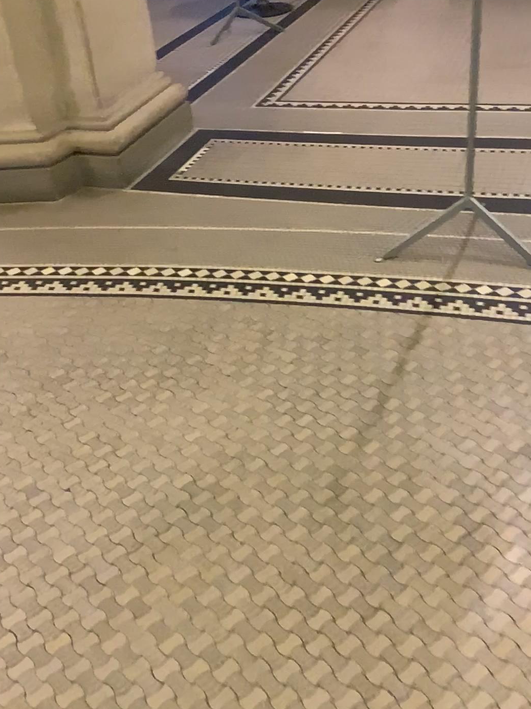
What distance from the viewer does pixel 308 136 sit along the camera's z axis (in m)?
3.76

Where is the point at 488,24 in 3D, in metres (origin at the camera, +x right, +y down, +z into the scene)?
(1.37, -2.02, 5.01)

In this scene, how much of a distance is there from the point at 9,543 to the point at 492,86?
3.37 m

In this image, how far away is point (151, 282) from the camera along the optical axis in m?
2.74

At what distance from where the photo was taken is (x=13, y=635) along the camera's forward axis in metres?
1.59

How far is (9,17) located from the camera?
309 centimetres

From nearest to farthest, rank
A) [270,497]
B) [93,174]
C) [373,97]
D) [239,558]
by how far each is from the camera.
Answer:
1. [239,558]
2. [270,497]
3. [93,174]
4. [373,97]

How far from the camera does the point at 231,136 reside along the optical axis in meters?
3.84

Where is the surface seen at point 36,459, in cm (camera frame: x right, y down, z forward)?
(-57, 26, 203)

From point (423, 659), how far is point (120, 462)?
2.88 ft

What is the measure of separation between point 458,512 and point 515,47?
361 cm

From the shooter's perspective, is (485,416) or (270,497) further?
(485,416)

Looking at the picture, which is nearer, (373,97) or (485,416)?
(485,416)

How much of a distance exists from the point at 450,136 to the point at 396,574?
99.8 inches

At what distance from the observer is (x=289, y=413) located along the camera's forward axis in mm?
2087

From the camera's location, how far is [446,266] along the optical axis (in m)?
2.64

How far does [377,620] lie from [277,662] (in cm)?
21

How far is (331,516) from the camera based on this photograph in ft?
5.81

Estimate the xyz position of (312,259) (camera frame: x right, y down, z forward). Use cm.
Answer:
(16, -32, 277)

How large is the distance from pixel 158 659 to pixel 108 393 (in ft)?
2.90

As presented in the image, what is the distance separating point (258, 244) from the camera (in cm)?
291

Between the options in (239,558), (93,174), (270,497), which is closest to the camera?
(239,558)
